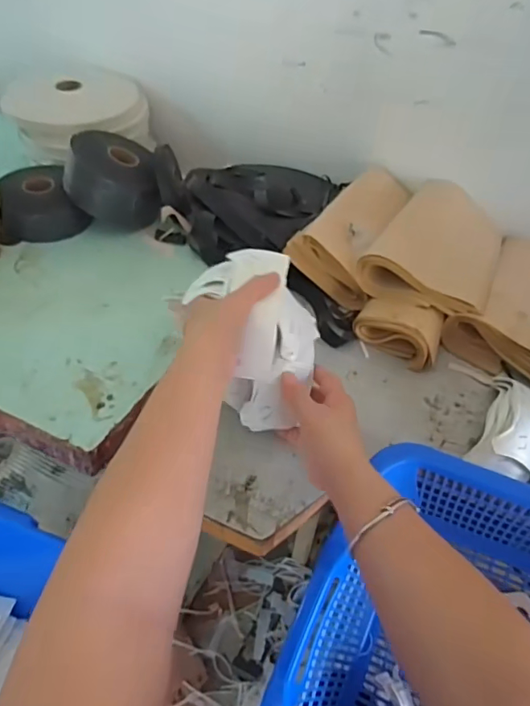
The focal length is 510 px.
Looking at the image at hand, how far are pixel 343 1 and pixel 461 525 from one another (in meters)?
0.670

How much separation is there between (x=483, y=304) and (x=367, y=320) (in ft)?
0.464

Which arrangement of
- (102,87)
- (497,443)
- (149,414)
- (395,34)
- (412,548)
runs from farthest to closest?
(102,87) > (395,34) > (497,443) > (149,414) > (412,548)

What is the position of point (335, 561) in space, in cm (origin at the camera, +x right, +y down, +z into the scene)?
(6.6, 19.5, 45.4)

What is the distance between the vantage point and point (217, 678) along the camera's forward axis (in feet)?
3.211

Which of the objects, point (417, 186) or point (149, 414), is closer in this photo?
point (149, 414)

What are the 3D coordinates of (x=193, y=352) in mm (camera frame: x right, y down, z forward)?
(-57, 1, 419)

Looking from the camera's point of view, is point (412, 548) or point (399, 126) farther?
point (399, 126)

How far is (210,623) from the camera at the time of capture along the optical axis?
104.9 centimetres

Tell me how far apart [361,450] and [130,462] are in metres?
0.189

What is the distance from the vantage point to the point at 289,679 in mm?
419

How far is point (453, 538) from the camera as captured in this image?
590mm

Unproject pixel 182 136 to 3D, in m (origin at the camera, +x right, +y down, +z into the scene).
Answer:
(-0.143, -0.378, 0.950)

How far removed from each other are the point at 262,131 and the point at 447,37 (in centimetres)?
31.1

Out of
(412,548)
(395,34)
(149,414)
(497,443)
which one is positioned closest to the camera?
(412,548)

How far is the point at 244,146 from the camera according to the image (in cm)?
89.3

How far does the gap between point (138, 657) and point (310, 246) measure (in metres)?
0.503

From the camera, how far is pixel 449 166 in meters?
0.733

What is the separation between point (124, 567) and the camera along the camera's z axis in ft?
0.983

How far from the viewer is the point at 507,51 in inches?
24.48

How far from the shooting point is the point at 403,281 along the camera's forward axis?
24.56 inches

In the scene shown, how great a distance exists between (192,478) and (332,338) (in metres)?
0.311
